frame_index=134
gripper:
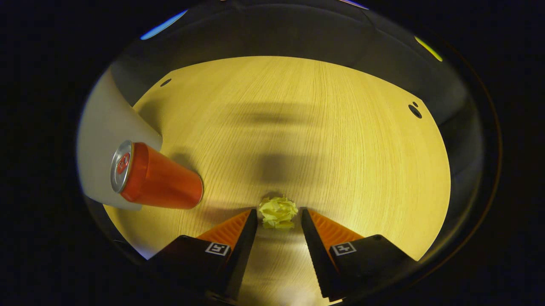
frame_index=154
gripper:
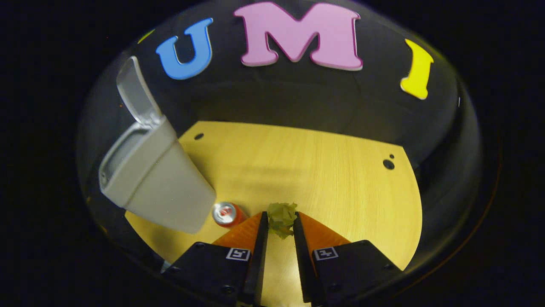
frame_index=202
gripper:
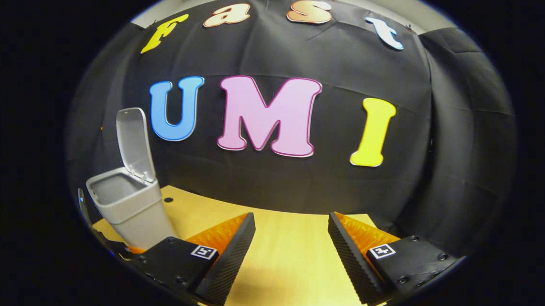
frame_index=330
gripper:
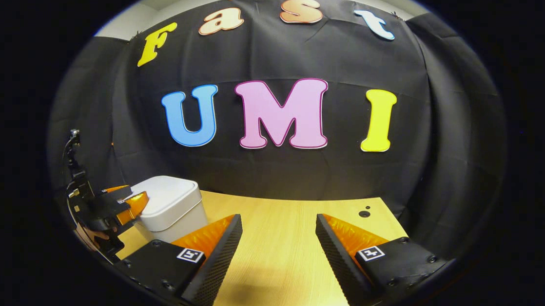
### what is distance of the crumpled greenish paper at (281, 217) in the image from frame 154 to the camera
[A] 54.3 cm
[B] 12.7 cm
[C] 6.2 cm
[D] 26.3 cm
B

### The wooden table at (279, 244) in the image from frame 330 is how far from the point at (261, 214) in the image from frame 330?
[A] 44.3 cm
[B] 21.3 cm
B

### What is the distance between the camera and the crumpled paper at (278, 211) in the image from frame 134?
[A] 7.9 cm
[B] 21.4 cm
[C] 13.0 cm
C

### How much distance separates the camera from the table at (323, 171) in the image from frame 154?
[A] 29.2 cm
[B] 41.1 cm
B

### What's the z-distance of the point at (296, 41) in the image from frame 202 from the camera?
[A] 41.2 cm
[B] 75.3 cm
A

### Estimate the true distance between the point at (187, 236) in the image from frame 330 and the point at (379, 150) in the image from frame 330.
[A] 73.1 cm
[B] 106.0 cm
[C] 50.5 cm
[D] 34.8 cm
A

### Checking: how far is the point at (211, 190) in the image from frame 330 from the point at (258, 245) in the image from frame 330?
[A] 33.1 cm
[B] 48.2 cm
B

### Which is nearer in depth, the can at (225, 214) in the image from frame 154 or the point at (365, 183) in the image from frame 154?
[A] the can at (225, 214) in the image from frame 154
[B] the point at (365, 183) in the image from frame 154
A

